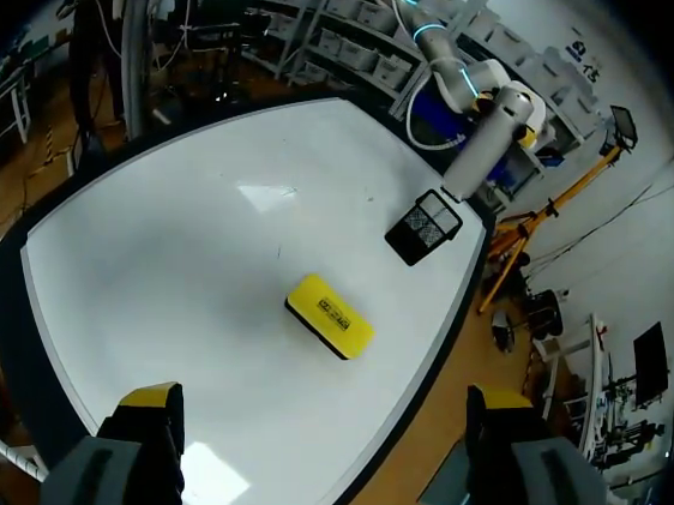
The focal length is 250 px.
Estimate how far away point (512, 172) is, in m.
1.58
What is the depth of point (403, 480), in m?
0.95
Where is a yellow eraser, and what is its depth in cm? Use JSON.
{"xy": [314, 304], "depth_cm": 29.5}
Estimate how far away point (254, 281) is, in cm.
30.7
